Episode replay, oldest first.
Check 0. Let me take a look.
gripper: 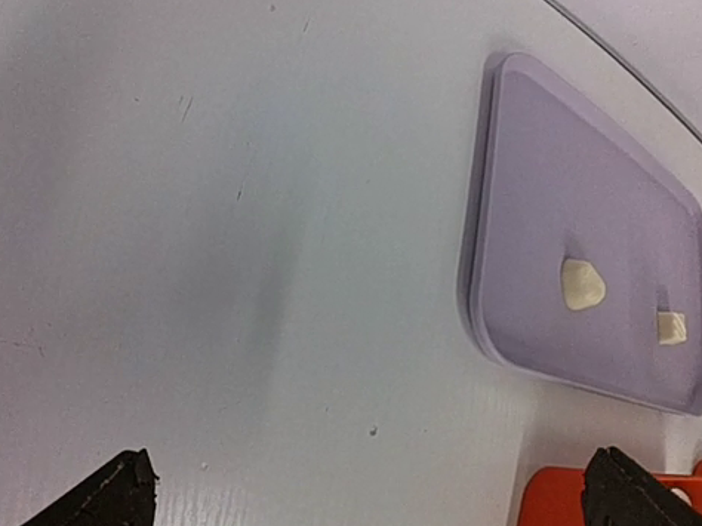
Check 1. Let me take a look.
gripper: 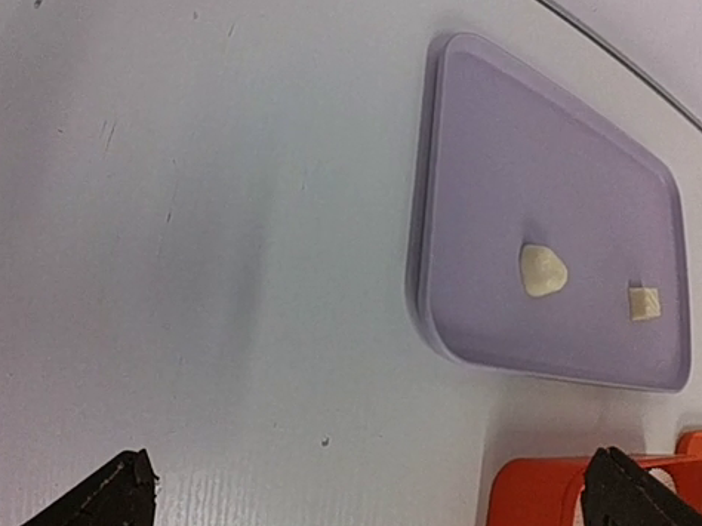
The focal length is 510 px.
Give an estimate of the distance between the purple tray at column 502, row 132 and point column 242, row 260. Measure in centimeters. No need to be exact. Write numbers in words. Twenty centimetres
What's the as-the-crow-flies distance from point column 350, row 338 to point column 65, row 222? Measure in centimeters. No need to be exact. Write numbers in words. Fourteen centimetres
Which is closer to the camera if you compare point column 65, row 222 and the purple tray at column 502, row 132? Point column 65, row 222
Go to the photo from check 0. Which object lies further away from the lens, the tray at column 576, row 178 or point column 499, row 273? The tray at column 576, row 178
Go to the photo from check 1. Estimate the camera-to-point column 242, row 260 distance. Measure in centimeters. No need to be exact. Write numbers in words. Twenty-two centimetres
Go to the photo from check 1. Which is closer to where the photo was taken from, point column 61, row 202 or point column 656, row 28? Point column 61, row 202
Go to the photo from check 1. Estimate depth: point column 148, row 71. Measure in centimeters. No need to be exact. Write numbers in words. Twenty-two centimetres
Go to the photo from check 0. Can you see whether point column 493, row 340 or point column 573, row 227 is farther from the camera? Point column 573, row 227
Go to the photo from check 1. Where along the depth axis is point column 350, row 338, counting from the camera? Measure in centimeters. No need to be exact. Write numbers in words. Twenty-four centimetres
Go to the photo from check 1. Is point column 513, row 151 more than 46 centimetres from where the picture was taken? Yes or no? No
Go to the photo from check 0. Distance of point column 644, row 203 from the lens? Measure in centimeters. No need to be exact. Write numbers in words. Thirty-eight centimetres
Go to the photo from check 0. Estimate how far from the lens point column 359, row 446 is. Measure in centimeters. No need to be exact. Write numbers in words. Twenty-two centimetres
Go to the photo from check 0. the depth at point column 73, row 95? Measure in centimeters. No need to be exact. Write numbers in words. Nineteen centimetres
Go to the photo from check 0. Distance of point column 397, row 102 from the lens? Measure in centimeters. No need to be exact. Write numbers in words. Twenty-seven centimetres
